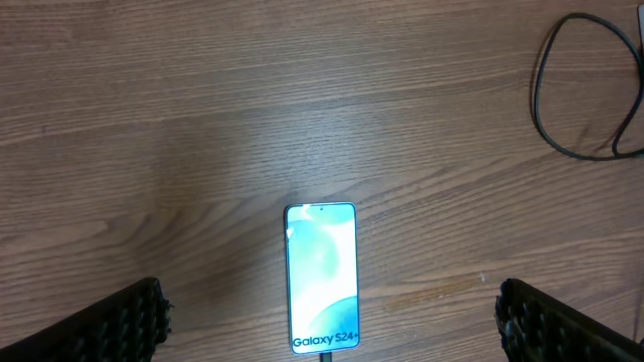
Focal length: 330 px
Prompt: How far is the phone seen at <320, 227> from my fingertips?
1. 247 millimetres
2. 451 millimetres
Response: 1. 247 millimetres

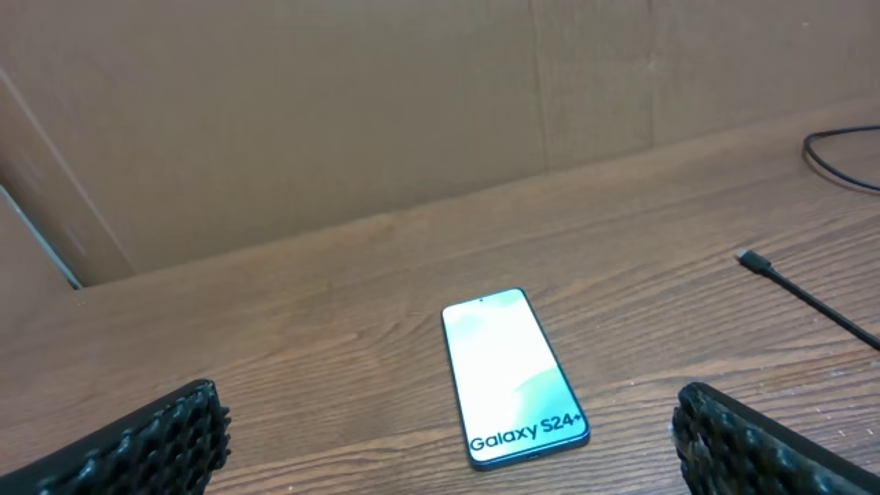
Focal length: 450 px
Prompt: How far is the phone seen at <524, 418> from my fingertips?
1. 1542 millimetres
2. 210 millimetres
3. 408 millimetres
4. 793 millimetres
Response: 2. 210 millimetres

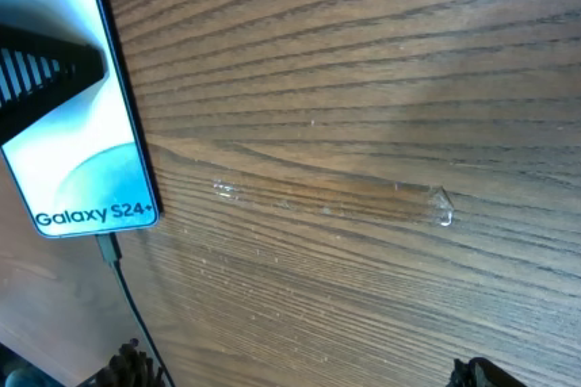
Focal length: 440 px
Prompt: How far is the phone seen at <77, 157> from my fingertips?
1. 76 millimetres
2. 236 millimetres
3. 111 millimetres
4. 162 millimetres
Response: 2. 236 millimetres

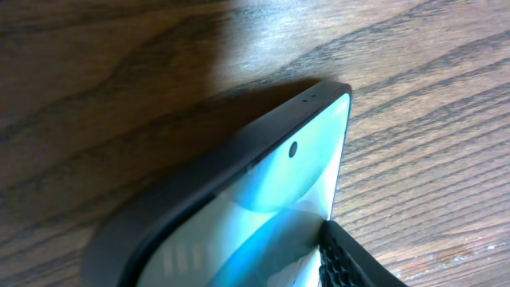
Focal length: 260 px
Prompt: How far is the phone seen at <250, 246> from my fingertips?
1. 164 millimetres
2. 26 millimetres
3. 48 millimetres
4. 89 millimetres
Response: 2. 26 millimetres

